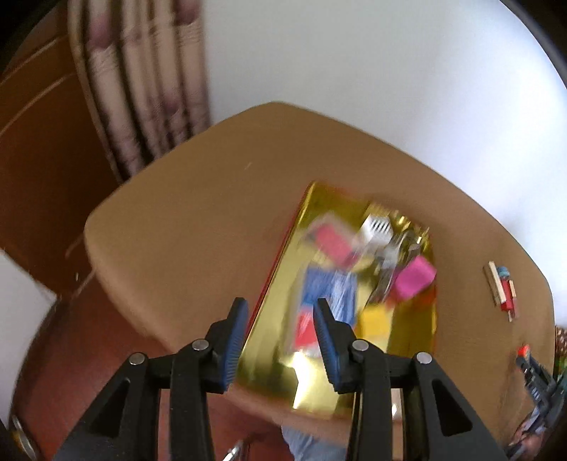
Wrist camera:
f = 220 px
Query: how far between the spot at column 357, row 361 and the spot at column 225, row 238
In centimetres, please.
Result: Close to 21.3 cm.
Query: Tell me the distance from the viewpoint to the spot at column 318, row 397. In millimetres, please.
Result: The camera is 174 mm from the spot at column 318, row 397.
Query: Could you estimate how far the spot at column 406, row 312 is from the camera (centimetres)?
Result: Roughly 22.0 cm.
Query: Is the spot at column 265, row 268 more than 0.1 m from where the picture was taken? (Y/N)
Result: Y.
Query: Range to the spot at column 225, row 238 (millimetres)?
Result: Around 255 mm.
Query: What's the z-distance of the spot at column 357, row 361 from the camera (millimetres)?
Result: The depth is 70 mm.
